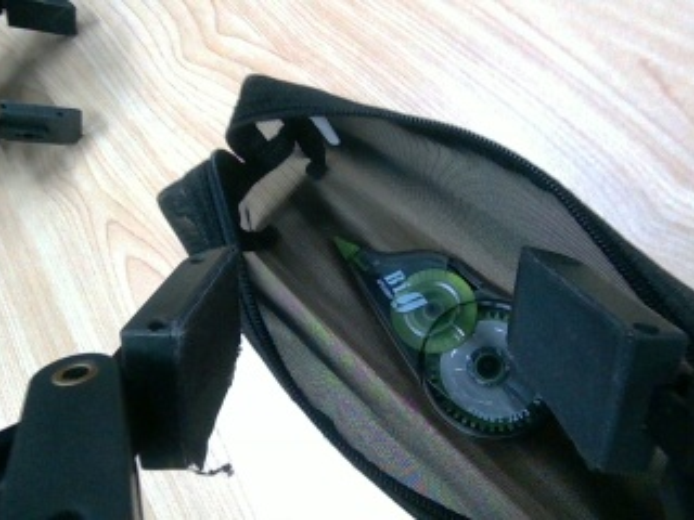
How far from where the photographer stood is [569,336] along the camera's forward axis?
0.082 metres

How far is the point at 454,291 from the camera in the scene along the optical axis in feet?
0.588

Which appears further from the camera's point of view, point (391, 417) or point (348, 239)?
point (348, 239)

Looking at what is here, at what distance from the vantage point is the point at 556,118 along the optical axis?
196mm

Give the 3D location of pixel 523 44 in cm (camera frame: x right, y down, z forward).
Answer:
(7.8, -9.6, 21.2)

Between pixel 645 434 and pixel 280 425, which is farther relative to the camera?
pixel 280 425

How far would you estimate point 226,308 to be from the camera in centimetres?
9.1

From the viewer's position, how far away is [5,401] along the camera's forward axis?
0.234 m

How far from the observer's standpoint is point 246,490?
18.4cm

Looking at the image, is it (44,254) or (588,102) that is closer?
(588,102)

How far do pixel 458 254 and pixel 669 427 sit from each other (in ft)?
0.400

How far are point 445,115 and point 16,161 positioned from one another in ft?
0.879

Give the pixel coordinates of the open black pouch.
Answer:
[502, 209]

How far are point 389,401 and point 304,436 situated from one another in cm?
3.7

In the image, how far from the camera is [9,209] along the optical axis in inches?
11.00

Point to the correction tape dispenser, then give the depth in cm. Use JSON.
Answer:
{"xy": [445, 334], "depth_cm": 17.5}

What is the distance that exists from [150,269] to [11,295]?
0.094 meters

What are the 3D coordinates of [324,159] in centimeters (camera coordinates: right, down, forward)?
(-1.0, -4.6, 21.4)

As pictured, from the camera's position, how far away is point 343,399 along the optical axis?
18.4cm
